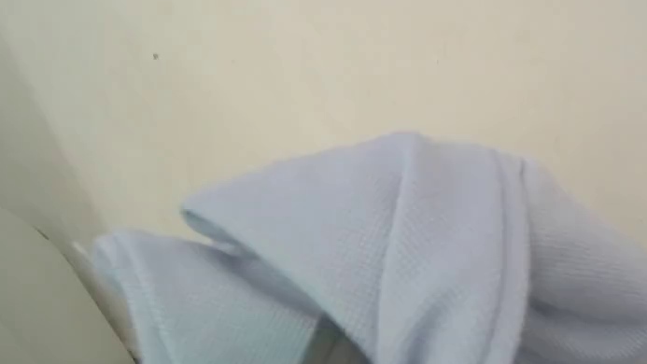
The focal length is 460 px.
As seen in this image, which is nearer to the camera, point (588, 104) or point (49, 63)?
point (588, 104)

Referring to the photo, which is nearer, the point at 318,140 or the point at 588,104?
the point at 588,104

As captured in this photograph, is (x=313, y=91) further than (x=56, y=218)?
No

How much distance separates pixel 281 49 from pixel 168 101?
0.185 meters

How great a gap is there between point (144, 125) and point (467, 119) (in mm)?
422

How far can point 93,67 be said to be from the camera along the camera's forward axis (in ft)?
2.038

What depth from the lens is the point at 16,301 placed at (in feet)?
2.072

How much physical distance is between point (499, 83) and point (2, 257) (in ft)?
1.961

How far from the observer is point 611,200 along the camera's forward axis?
39.8cm

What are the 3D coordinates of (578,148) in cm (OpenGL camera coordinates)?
(23.2, 2.9, -38.7)

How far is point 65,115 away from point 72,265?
21.1cm

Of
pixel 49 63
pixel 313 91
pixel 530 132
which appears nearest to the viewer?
pixel 530 132

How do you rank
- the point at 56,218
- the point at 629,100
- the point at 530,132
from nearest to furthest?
the point at 629,100 < the point at 530,132 < the point at 56,218

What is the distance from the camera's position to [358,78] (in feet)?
1.500

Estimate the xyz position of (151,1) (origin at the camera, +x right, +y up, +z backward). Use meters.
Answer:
(-0.180, 0.192, -0.522)

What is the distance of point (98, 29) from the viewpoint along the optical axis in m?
0.581

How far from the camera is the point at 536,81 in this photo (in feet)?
1.225

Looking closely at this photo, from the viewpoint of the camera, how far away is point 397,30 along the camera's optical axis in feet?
1.344

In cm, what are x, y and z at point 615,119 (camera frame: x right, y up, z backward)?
(25.1, 5.4, -35.6)

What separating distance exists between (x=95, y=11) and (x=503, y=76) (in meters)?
0.462

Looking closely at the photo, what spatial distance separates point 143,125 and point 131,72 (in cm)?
7.5

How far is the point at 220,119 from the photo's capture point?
57.5 cm

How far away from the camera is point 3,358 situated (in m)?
0.616
